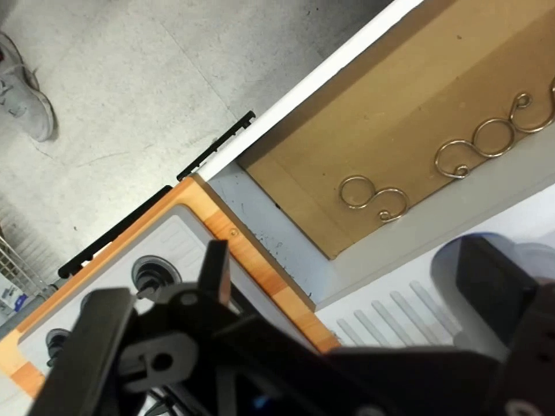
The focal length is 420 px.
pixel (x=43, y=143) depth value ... 1136 mm
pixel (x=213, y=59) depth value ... 925 mm
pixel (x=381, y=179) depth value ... 422 mm
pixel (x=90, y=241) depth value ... 1205 mm
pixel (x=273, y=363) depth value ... 83 mm
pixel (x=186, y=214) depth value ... 372 mm
